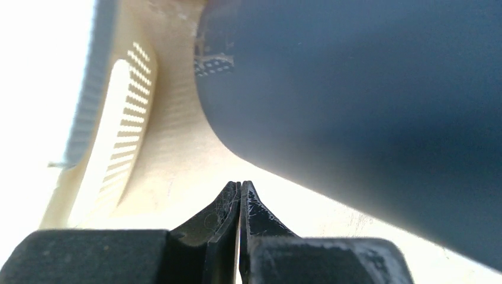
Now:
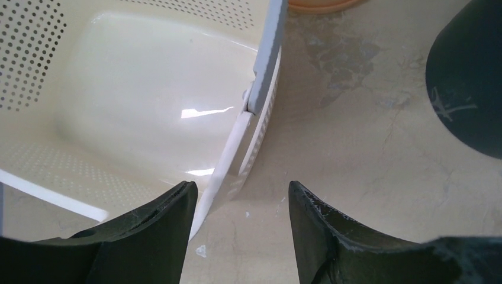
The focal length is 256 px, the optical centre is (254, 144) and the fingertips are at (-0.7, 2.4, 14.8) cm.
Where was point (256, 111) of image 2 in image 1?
[73, 161]
